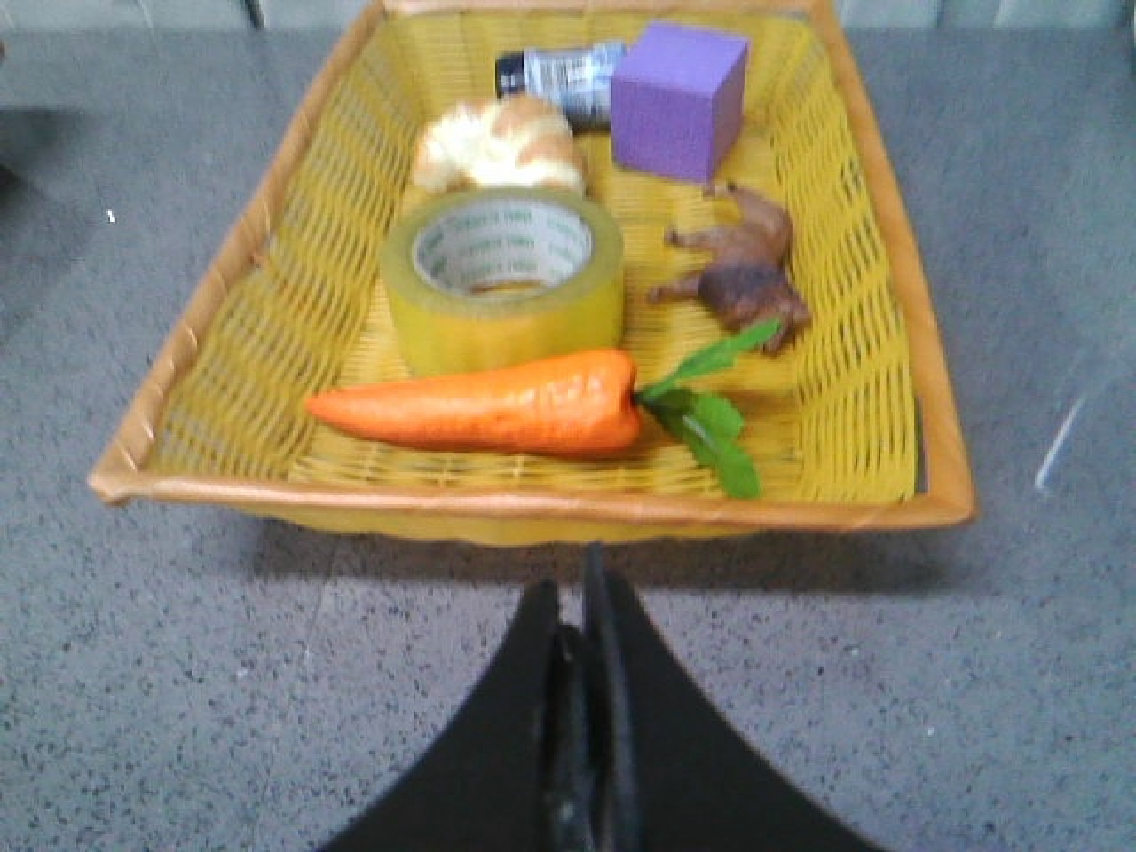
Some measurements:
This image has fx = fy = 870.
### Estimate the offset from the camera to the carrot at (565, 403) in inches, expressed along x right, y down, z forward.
0.0, 0.0, 13.4

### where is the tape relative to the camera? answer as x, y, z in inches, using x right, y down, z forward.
-1.3, -2.6, 17.5

